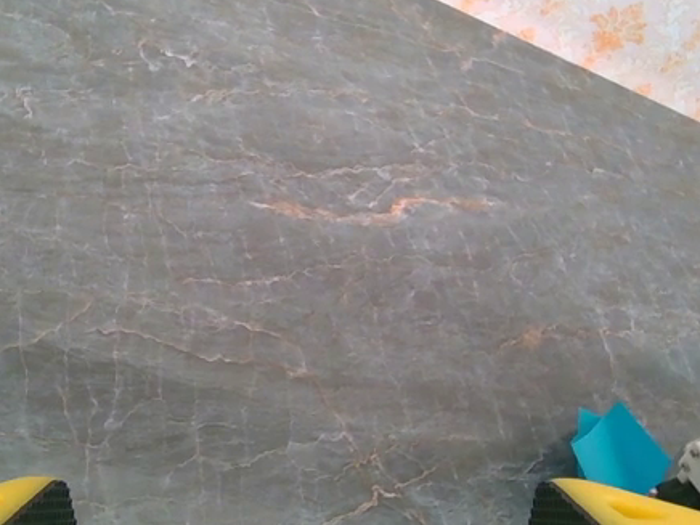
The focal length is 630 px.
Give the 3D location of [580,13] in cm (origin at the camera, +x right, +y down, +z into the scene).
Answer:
(21.5, -23.3, 61.5)

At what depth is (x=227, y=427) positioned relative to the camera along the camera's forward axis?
27.7cm

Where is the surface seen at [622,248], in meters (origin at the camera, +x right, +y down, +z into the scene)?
(0.202, -0.011, 0.490)

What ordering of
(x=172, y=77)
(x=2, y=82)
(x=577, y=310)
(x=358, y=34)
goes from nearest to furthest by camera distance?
(x=2, y=82)
(x=172, y=77)
(x=577, y=310)
(x=358, y=34)

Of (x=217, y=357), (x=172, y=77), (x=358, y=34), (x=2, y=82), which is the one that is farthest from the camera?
(x=358, y=34)

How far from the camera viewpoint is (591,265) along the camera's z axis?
46.2 centimetres

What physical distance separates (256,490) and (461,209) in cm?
24.3

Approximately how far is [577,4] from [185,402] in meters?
0.532

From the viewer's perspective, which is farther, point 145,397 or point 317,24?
point 317,24

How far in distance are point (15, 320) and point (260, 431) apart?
11.9 cm

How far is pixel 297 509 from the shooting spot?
27.0cm

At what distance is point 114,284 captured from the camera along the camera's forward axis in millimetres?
291

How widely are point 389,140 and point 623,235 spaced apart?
0.201 metres

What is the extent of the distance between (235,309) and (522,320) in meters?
0.185

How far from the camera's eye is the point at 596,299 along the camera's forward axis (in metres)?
0.442

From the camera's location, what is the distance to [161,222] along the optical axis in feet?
1.058

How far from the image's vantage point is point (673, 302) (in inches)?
18.84

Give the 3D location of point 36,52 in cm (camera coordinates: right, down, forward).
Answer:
(-18.0, -12.1, 34.9)

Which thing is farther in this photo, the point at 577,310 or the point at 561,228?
the point at 561,228

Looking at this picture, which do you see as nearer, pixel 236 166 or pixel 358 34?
pixel 236 166

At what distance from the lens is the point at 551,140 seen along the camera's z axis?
53.5 cm

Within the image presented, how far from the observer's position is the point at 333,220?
37.6 cm

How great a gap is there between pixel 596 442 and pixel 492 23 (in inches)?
16.32
